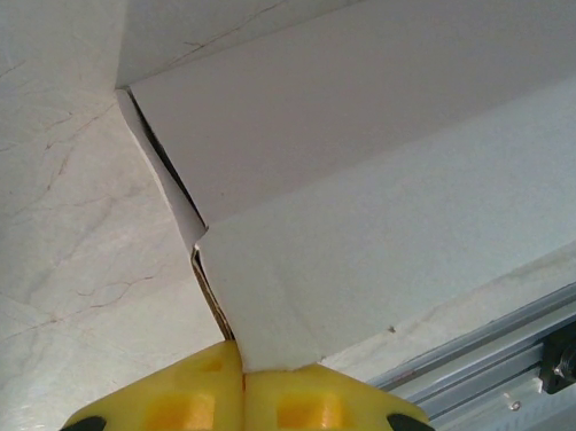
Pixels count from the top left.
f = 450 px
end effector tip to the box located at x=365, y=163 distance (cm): 6
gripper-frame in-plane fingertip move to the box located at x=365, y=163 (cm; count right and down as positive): (3, -3)
